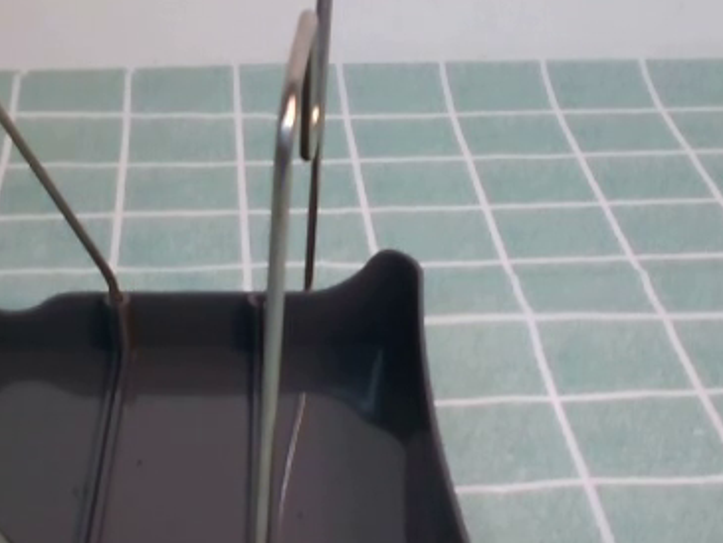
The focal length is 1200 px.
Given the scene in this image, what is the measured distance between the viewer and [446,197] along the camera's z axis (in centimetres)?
57.2

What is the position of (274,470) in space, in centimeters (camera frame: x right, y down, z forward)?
(-3.0, 6.9, 41.1)

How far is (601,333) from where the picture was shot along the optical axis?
49.5 centimetres

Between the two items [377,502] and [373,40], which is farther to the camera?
[373,40]

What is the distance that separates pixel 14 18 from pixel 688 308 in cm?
35.9

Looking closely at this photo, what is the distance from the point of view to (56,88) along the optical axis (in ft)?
2.046

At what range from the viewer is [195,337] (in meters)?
0.457

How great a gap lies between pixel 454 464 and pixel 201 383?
0.100 m

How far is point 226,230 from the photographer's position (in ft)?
1.749

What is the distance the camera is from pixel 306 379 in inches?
17.83

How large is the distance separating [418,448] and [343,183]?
0.621 feet

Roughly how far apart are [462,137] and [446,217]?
0.077 m

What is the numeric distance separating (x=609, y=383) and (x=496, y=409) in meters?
0.050

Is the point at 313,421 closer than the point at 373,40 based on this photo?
Yes

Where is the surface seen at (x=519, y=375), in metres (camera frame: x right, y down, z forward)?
(0.062, 0.041, 0.467)

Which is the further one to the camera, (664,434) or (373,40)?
(373,40)

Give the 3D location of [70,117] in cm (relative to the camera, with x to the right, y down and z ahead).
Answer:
(-14.3, -7.5, 60.1)

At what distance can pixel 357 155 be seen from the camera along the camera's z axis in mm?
598

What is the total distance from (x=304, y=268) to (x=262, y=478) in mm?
133

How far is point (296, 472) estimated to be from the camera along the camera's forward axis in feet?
1.349

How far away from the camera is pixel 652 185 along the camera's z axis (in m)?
0.597
